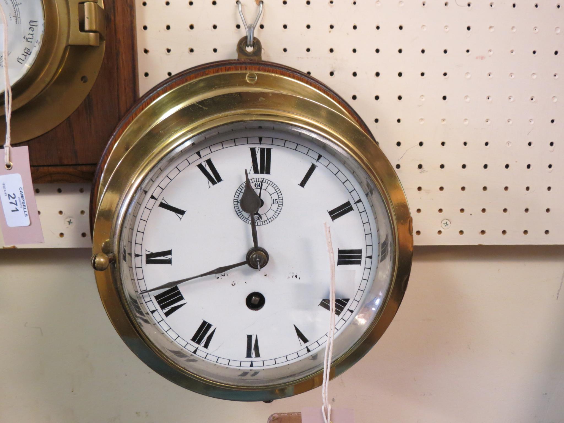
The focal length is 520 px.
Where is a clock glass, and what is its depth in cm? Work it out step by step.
Position in the image: (243, 277)
Edges: (128, 302), (383, 203)
Size in the image = sqrt((383 - 128)^2 + (302 - 203)^2) = 274 px
Physical size: about 17.6 cm
Distance = focal length * physical size / size in the image = 520 * 17.6 / 274 = 33.4 cm
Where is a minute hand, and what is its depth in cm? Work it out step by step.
Position in the image: (197, 276)
Edges: (139, 292), (246, 262)
Size in the image = sqrt((246 - 139)^2 + (292 - 262)^2) = 111 px
Physical size: about 7.1 cm
Distance = focal length * physical size / size in the image = 520 * 7.1 / 111 = 33.3 cm
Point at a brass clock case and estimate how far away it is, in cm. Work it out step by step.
Position in the image: (198, 117)
Edges: (184, 385), (263, 64)
Size in the image = sqrt((263 - 184)^2 + (385 - 64)^2) = 331 px
Physical size: about 20.9 cm
Distance = focal length * physical size / size in the image = 520 * 20.9 / 331 = 32.8 cm
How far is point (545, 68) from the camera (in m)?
0.40
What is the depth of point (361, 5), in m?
0.38
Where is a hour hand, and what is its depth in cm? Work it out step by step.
Position in the image: (250, 206)
Edges: (245, 169), (256, 246)
Size in the image = sqrt((256 - 245)^2 + (246 - 169)^2) = 78 px
Physical size: about 4.9 cm
Distance = focal length * physical size / size in the image = 520 * 4.9 / 78 = 32.7 cm
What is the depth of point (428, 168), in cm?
40.6
